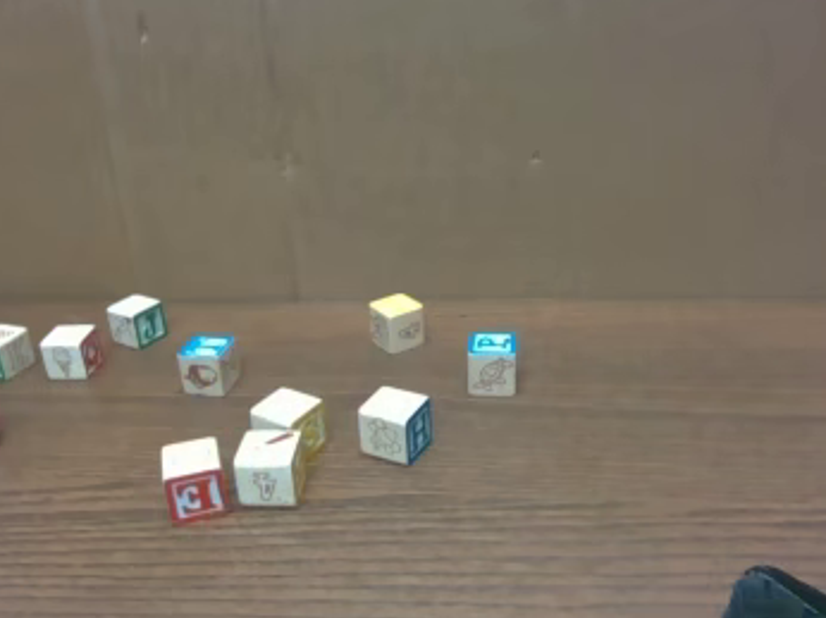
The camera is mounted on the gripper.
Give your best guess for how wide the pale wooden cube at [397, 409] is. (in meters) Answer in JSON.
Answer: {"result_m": 0.040}
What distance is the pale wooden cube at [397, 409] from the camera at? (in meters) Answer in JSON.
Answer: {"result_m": 0.432}
